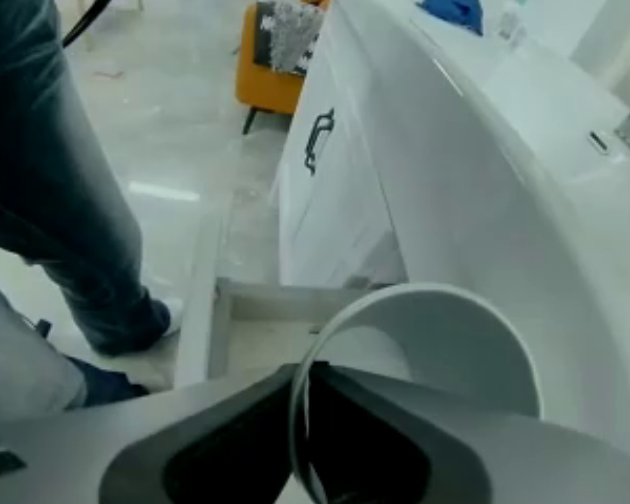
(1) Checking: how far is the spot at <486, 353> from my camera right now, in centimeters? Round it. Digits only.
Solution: 12
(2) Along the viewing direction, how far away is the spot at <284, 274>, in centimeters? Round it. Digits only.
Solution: 80
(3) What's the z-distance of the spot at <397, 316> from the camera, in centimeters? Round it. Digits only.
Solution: 12
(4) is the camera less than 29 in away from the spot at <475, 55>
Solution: Yes.
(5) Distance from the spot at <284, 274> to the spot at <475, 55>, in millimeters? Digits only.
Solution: 640
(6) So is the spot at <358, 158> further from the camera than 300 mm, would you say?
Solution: Yes.
